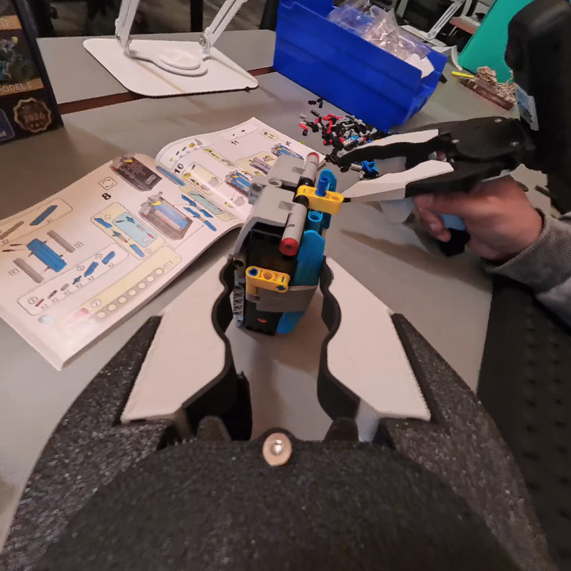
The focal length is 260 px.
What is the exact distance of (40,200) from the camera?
0.698 feet

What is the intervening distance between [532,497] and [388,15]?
67.0cm

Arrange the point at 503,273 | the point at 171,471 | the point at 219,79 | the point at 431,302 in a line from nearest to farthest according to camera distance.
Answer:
1. the point at 171,471
2. the point at 431,302
3. the point at 503,273
4. the point at 219,79

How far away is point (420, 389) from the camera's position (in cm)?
6.8

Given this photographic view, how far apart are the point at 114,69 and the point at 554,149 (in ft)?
1.68

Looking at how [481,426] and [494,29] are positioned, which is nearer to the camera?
[481,426]

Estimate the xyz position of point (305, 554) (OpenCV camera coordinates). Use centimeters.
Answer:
(0.3, 4.1, 4.0)

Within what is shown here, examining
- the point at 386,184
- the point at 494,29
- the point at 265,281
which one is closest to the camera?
the point at 265,281

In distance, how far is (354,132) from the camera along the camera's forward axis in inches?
17.15

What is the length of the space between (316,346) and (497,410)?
15.0 cm

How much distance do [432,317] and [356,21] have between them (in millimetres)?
558

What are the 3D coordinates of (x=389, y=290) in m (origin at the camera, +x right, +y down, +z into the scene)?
(0.107, 0.005, 0.268)

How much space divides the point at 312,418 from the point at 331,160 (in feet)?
1.11

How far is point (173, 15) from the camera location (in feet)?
7.45

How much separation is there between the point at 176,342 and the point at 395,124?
532 millimetres

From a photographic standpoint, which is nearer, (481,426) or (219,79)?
(481,426)

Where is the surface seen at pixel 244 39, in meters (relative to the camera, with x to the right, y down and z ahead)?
(-0.091, -0.538, 0.555)

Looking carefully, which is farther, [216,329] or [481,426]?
[216,329]

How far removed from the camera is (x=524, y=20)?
0.17 m

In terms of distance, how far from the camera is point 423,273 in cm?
29.7

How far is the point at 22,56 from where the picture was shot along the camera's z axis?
20.6cm

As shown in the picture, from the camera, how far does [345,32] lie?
408 mm

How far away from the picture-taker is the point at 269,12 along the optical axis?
65.1cm
